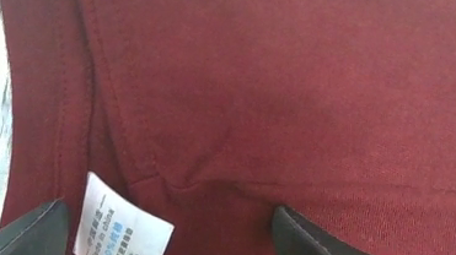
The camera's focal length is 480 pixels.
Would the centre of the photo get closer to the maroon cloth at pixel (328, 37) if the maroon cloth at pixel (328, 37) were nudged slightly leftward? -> Yes.
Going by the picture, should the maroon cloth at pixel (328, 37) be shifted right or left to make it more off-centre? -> Right.
